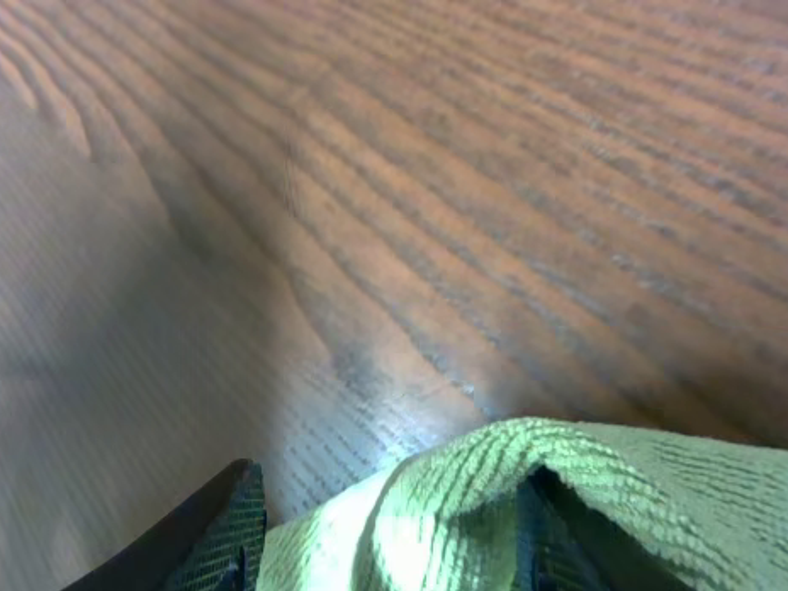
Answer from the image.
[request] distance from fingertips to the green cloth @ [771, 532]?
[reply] That's about 6.6 centimeters.
